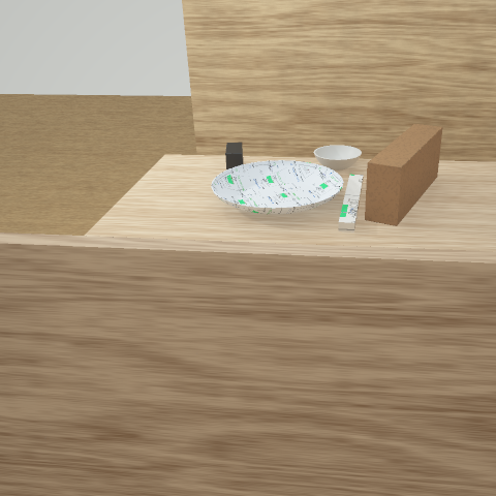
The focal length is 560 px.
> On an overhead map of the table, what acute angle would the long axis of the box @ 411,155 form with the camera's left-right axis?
58 deg
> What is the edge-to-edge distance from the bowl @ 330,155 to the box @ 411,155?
4 inches
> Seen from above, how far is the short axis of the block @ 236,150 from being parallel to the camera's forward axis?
90 deg
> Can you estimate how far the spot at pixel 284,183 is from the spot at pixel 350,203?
7 inches
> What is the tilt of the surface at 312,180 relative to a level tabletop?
27 deg
